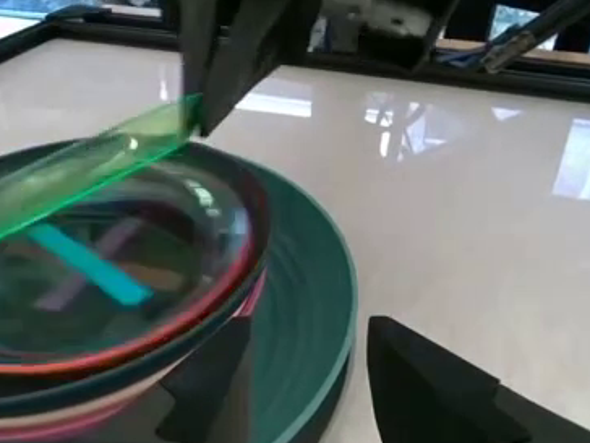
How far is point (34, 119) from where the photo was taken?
0.454m

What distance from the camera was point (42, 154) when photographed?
0.300m

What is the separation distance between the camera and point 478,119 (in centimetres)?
50.1

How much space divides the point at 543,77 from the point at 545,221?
0.240m

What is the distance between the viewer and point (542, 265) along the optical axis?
0.330 m

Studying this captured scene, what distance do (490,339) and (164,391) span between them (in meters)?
0.241

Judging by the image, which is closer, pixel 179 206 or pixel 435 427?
pixel 435 427

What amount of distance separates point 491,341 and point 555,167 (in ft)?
0.710

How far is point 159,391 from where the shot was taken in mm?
69

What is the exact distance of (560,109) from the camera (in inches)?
20.75

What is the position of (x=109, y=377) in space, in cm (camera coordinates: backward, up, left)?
(-18.1, -5.6, 6.7)

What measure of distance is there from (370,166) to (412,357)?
33.9 cm

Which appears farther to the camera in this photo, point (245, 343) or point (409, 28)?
point (409, 28)

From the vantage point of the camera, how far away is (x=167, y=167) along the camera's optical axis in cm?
29.1

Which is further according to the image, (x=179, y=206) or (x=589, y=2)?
(x=589, y=2)

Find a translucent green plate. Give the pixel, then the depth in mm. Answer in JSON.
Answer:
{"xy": [28, 192], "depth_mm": 173}

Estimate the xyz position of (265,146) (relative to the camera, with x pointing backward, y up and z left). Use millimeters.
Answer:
(-434, 61, 26)

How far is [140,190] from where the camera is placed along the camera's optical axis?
0.285m
